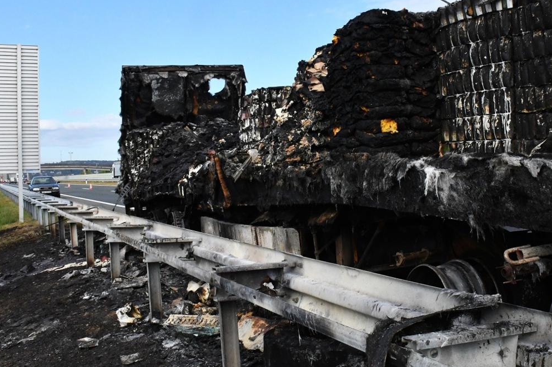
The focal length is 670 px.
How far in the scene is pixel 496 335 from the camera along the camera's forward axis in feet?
8.13

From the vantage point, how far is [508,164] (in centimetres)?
330

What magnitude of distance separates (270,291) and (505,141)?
1.94 meters

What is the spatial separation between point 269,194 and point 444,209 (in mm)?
2699

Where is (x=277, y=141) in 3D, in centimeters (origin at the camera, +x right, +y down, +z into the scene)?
(2, -38, 617)

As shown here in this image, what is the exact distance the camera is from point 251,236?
7.08m

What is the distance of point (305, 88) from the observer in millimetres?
5688

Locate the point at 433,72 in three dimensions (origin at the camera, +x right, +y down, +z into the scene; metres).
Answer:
(1.25, -0.88, 5.25)

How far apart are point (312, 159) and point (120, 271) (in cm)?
421

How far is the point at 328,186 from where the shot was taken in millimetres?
5140

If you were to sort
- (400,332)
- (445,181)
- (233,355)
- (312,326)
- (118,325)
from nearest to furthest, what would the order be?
1. (400,332)
2. (312,326)
3. (445,181)
4. (233,355)
5. (118,325)

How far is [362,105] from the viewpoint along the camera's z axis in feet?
17.1

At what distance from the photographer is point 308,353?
3994mm

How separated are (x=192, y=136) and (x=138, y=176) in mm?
1222

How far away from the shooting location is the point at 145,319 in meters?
6.48

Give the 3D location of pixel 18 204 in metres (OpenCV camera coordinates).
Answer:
(-8.54, 0.70, 23.16)

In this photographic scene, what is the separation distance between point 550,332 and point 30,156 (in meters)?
17.2

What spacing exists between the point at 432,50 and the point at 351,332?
3201 mm

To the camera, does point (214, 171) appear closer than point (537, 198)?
No

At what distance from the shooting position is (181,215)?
10146mm

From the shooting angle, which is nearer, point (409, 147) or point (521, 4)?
point (521, 4)

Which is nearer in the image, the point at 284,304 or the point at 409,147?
the point at 284,304

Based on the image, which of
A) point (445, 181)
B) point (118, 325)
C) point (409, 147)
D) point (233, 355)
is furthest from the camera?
point (118, 325)
